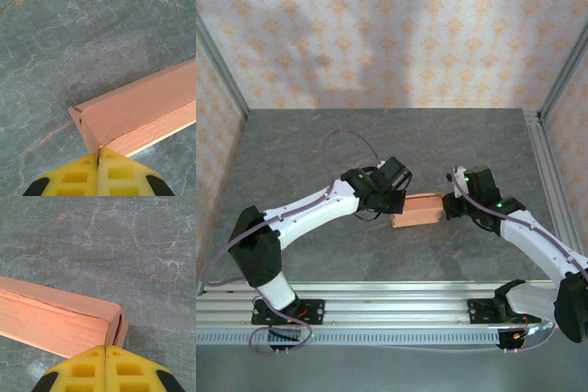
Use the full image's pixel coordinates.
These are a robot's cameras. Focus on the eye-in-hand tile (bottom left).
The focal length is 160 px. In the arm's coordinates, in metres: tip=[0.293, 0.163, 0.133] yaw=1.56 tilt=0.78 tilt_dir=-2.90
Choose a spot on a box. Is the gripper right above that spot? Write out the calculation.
Box: pixel (38, 319)
Where the gripper would land: (128, 346)
Error right in the image ≈ -0.053 m
Error up in the image ≈ 0.022 m
Image right, in the arm's axes = (cos(yaw), sin(yaw)) = (cos(1.56), sin(1.56)) = (0.011, 1.000)
Image up, in the arm's axes = (-sin(yaw), cos(yaw)) = (-1.000, 0.011)
Move = error right × image right + error up × image up = -0.053 × (0.011, 1.000) + 0.022 × (-1.000, 0.011) = (-0.023, -0.053) m
Goal = tip + move = (0.293, 0.163) + (-0.023, -0.053) = (0.270, 0.110) m
Length of the move = √((-0.023)² + (-0.053)²) = 0.058 m
Lined up (within 0.02 m)? 0.058 ≥ 0.02, so no
